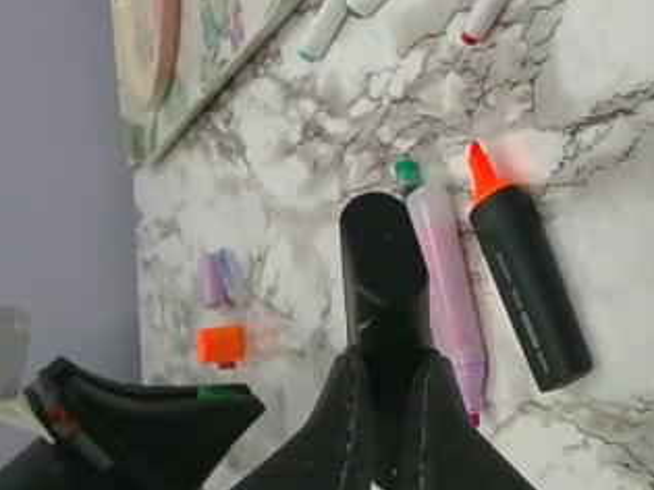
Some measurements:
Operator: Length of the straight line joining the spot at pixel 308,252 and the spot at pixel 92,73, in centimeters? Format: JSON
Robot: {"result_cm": 51.8}
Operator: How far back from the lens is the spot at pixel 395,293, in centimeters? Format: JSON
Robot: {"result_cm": 12.4}
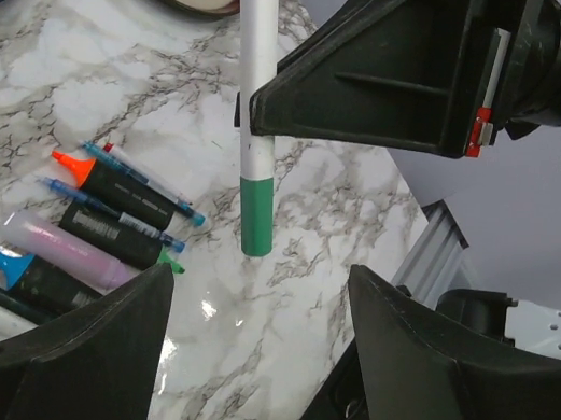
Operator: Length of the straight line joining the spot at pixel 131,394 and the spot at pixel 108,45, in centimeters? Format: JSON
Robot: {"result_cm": 34.7}
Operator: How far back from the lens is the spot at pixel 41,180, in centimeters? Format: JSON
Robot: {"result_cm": 29.9}
